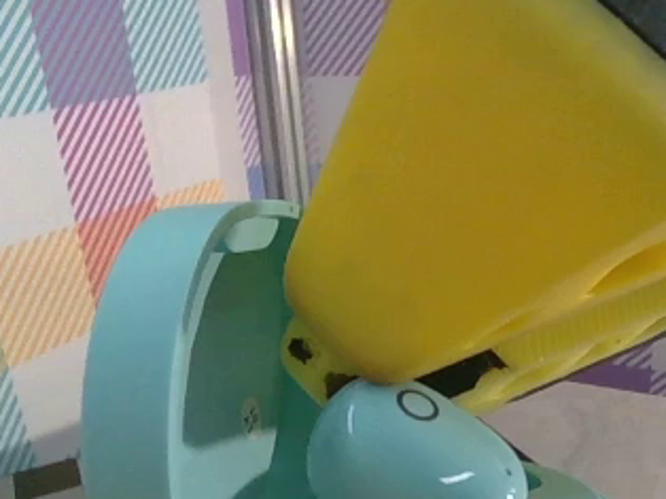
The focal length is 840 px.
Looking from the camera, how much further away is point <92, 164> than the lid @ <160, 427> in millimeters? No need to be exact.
635

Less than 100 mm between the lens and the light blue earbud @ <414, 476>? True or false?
True.

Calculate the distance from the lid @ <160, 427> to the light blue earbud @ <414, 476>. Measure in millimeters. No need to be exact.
22

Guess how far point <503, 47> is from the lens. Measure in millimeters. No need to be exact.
63

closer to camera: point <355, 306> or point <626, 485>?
point <355, 306>

